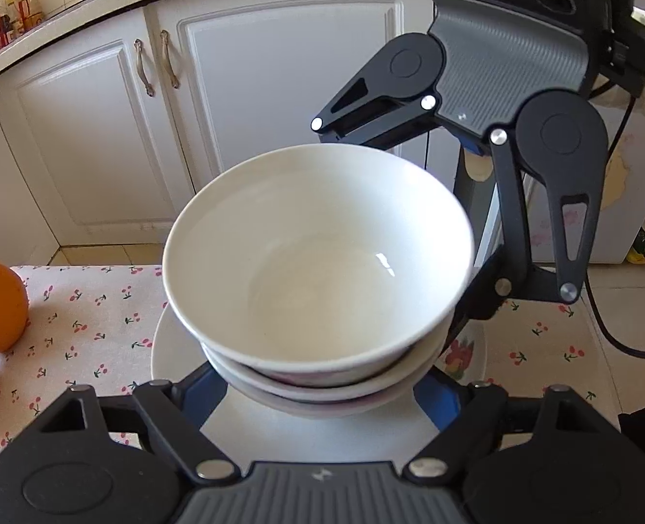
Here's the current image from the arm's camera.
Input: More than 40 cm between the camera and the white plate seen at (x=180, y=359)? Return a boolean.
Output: false
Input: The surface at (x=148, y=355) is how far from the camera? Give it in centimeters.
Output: 23.2
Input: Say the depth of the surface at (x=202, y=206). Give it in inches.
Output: 5.5
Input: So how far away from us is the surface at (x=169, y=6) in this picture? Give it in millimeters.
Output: 564
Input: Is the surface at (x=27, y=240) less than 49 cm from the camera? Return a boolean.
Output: false
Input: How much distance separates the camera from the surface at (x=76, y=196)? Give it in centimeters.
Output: 91.8
